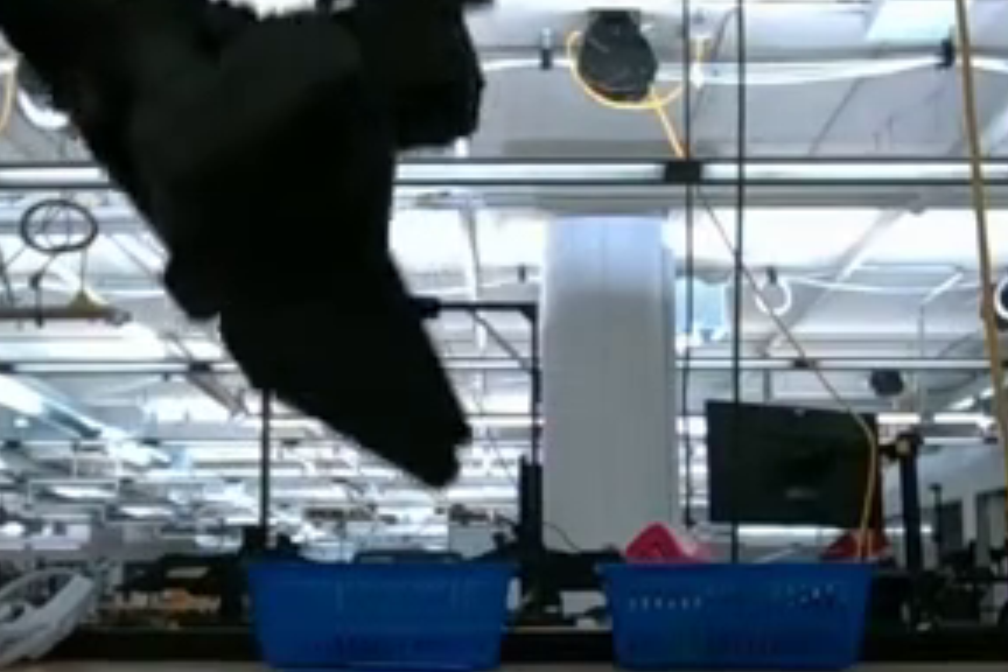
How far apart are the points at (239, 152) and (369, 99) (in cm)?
3.9
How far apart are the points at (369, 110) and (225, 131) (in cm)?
4.3
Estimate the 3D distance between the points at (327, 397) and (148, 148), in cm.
13.3
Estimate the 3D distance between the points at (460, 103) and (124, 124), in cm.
13.4
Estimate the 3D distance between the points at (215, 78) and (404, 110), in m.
0.106
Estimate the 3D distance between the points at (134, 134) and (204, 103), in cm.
1.7
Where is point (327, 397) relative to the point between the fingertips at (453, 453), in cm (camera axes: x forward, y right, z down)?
3.3, -4.2, -1.9
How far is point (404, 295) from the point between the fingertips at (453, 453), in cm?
5.7
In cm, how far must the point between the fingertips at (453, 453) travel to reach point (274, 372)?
7.4
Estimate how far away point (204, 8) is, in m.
0.325
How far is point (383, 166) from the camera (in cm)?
28.9
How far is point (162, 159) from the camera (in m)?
0.247
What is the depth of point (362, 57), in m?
0.257
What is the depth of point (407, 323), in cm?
29.9
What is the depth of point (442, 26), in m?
0.330
